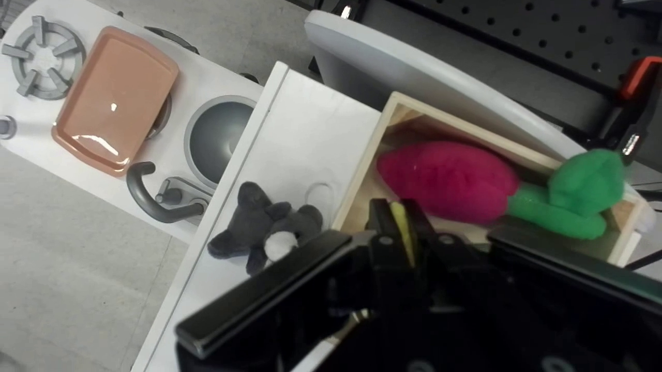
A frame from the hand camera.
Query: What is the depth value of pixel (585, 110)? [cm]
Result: About 35.3 cm
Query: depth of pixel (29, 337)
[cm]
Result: About 114.4 cm
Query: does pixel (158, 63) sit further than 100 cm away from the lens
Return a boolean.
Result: False
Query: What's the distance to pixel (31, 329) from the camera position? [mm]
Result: About 1142 mm
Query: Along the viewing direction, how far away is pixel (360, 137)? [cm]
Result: About 24.7 cm
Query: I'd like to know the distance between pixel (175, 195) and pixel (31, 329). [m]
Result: About 0.942 m
